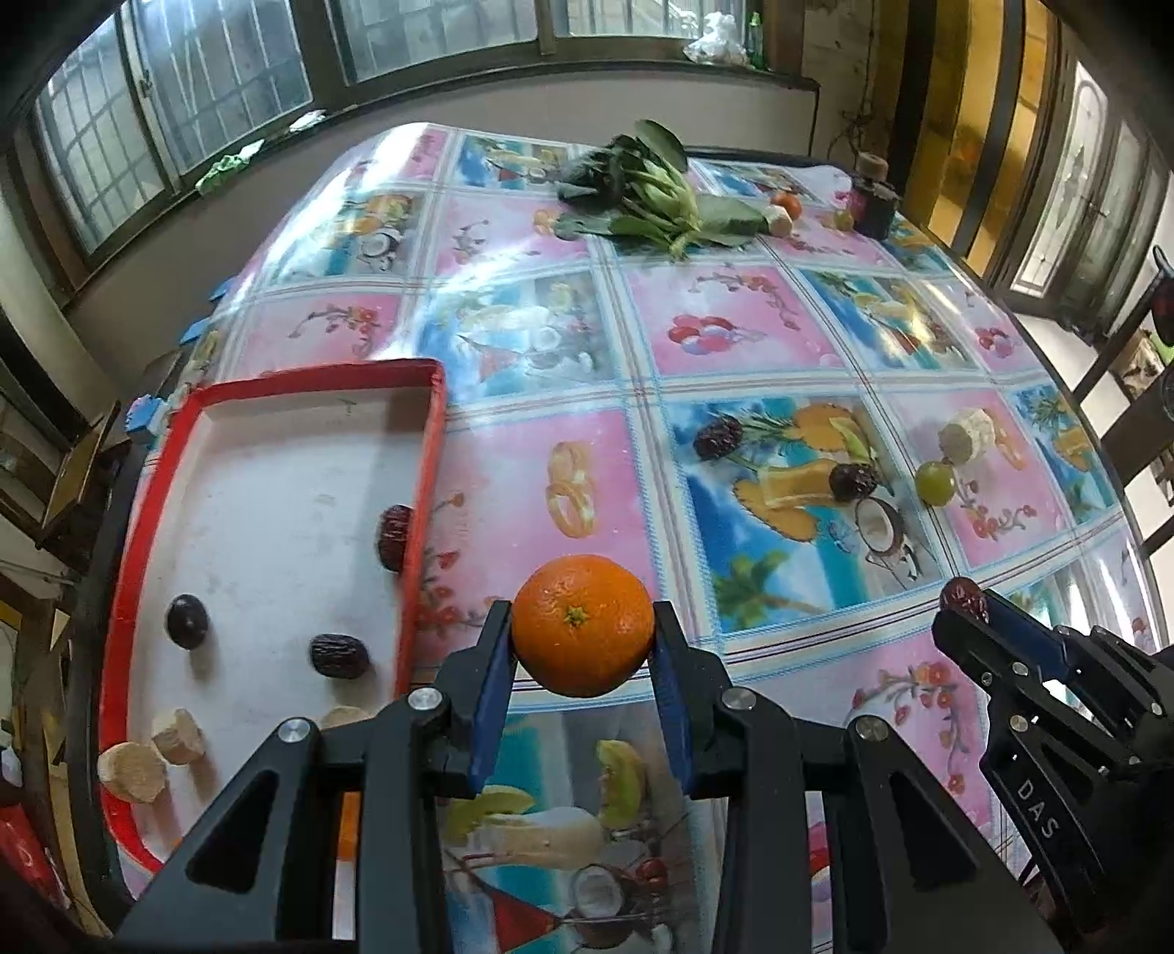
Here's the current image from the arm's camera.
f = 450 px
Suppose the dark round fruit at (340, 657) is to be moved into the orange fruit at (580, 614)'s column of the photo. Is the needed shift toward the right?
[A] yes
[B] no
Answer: A
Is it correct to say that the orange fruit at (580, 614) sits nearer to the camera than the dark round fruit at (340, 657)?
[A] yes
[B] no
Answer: A
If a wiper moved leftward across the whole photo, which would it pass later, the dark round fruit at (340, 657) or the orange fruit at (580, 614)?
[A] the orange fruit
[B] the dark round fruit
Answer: B
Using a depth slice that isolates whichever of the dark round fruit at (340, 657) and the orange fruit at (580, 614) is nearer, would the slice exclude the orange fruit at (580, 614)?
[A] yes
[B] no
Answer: B
